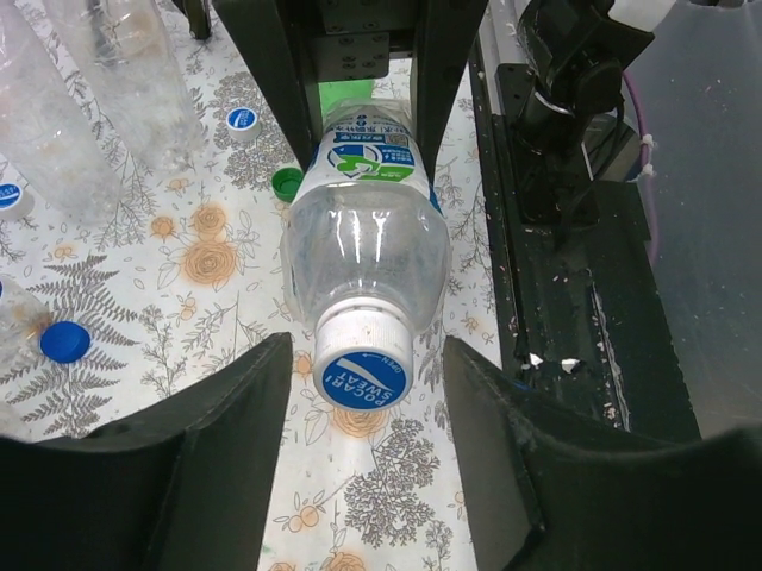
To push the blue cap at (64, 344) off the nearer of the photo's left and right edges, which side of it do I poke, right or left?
Right
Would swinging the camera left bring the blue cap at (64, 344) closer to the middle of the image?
Yes
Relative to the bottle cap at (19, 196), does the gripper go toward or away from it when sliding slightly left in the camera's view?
Toward
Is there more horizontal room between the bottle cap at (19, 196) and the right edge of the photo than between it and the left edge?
Yes
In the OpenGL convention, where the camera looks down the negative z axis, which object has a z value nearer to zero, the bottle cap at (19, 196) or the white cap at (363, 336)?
The white cap
